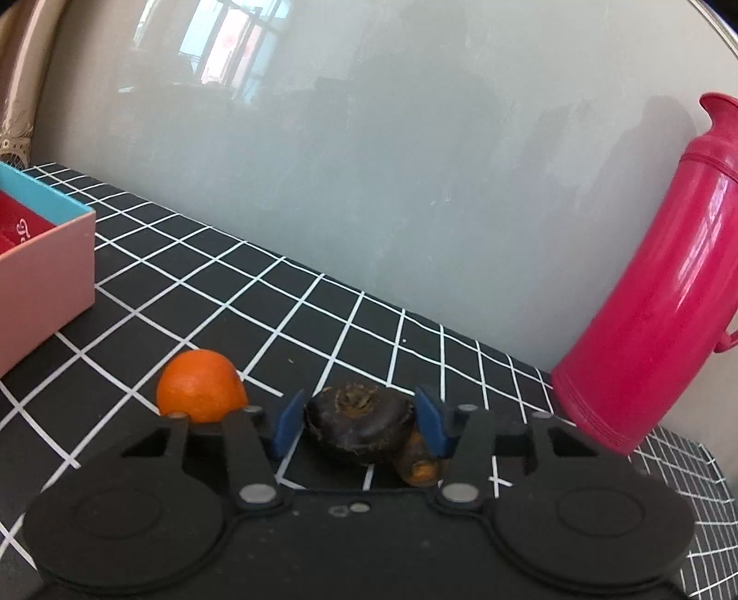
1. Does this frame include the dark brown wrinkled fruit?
yes
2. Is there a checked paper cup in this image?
no
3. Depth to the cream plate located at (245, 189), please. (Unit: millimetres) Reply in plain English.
I can't tell, because I don't see any cream plate.
